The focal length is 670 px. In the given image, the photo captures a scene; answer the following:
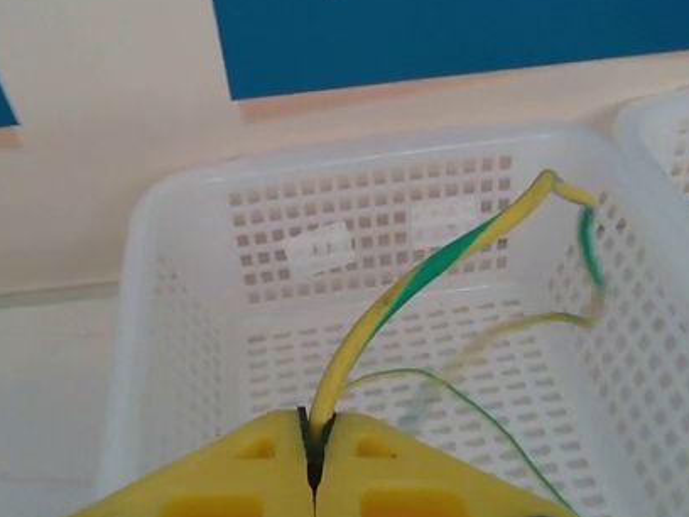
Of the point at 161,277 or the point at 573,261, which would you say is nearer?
the point at 161,277

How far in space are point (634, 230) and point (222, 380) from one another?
230mm

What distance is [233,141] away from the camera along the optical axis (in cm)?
39.3

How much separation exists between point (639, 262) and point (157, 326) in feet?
0.767

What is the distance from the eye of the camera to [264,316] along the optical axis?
41.3 centimetres

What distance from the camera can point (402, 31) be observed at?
0.352 meters

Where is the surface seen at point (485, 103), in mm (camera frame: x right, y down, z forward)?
(84, -92, 394)

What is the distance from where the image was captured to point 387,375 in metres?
0.385

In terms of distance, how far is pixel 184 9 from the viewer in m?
0.328

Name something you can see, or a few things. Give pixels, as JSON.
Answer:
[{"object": "yellow-green wire", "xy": [443, 259]}]

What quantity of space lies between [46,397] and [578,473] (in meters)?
0.299

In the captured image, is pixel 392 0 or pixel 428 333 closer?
pixel 392 0

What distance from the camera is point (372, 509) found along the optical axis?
2.85 inches

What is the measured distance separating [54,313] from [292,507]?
41.4 cm

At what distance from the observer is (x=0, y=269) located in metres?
0.448

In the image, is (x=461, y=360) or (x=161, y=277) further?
(x=461, y=360)

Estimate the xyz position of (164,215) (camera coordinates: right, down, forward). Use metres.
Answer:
(-0.097, -0.023, 0.352)

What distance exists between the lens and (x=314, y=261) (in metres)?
0.403
